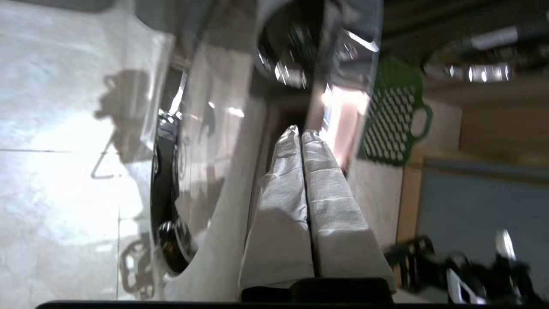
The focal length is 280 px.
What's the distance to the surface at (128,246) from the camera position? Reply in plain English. Approximately 89.8 cm.
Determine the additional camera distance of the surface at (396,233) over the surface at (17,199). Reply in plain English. Close to 82.8 cm.
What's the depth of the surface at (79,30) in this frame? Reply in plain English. 79.3 cm or so.
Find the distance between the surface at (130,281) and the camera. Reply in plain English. Around 90.9 cm.
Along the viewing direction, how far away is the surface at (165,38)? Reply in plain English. Its depth is about 90.3 cm.
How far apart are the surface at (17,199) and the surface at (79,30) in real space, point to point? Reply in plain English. I'd say 49.4 cm.
